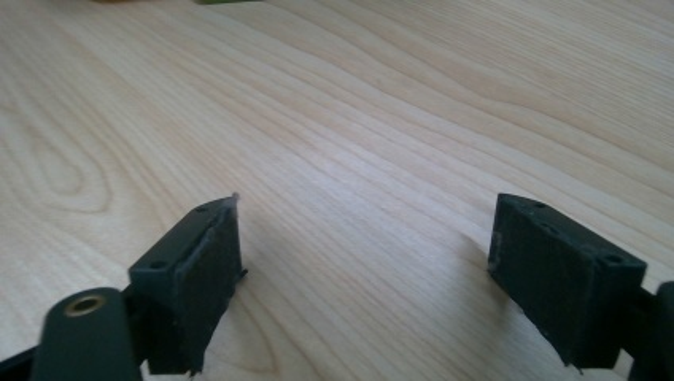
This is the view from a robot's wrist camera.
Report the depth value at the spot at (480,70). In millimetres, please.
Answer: 161mm
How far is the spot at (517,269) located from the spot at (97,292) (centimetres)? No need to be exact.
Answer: 9cm
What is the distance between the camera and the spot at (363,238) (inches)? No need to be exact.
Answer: 5in
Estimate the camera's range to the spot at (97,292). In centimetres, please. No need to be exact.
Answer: 6cm
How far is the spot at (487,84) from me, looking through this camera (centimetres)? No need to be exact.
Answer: 16cm
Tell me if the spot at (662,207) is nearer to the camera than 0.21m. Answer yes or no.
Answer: Yes
